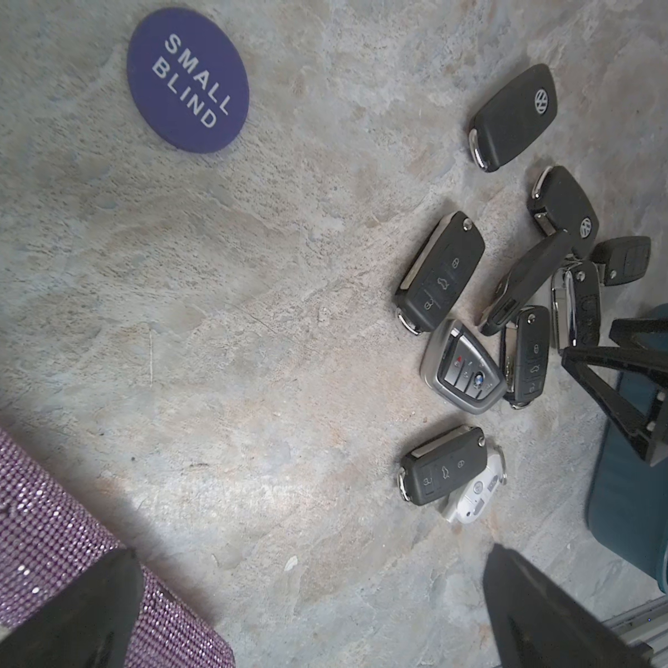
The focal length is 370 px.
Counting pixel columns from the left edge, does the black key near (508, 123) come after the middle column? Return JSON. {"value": "yes"}
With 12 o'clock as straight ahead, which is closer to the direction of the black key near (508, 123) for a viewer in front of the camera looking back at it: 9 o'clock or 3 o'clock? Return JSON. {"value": "9 o'clock"}
